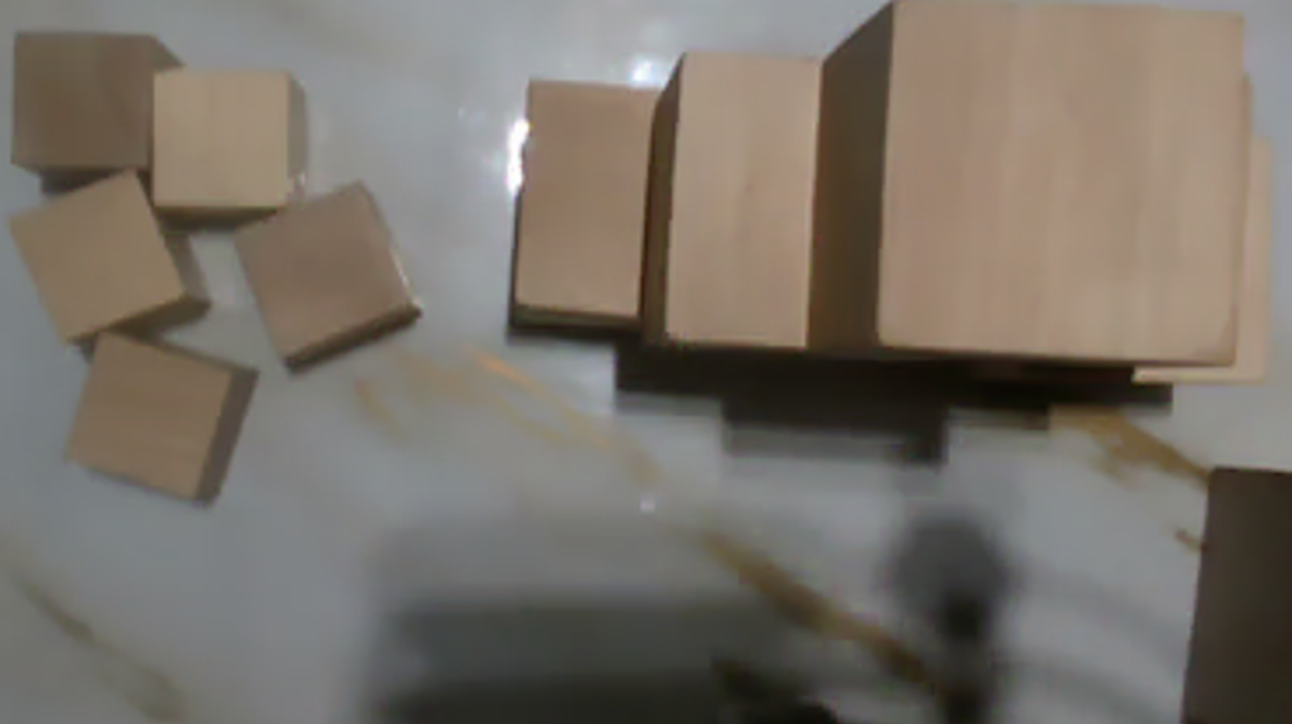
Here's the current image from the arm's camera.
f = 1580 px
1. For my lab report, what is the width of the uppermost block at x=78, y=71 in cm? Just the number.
2.9
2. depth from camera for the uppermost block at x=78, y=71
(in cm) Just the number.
33.6
